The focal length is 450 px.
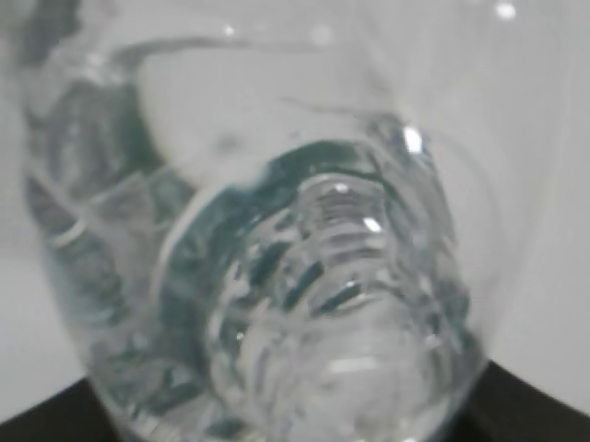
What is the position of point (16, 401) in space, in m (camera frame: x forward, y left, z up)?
(0.250, 0.154, -0.109)

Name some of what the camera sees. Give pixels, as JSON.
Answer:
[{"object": "bottle", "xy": [277, 277]}]

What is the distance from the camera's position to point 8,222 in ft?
0.891

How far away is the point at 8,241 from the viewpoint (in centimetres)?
26.9

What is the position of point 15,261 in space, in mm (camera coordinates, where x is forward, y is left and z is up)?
(269, 166, -34)

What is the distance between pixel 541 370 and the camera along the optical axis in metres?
0.397

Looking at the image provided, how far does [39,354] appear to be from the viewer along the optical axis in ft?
0.869

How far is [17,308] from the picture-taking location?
0.263 metres

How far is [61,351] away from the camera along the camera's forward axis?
0.900 feet

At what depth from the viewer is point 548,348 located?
400 mm

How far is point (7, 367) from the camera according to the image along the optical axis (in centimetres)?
25.1
